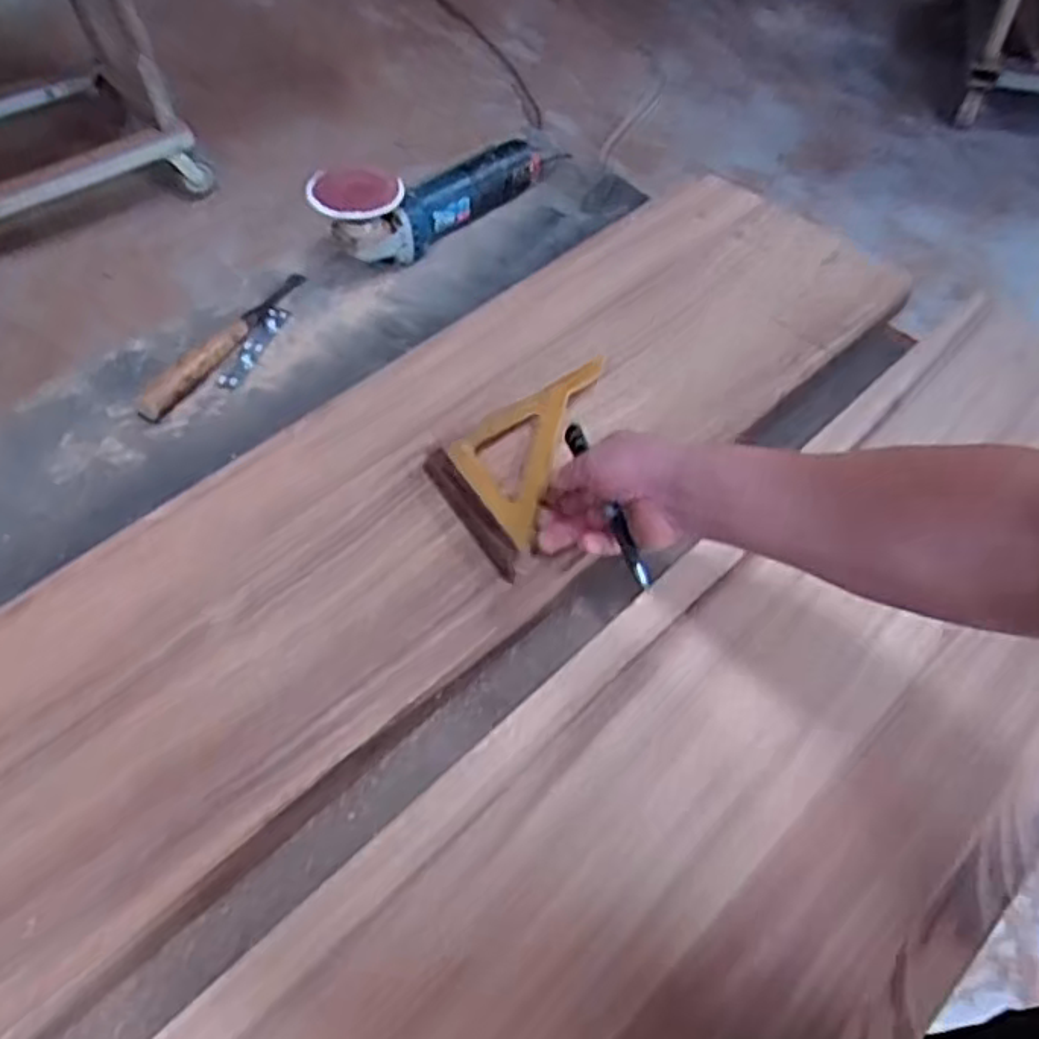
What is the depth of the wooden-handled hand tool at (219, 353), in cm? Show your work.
Opposite edges: (138, 416), (305, 280)
Real span across the line of sight ≈ 21.8 cm
Span in pixels = √((305 − 138)² + (416 − 280)²) = 215 px
Focal length ≈ 860 px
Depth = focal length × real span / span in pixels = 860 × 21.8 / 215 = 87.2 cm
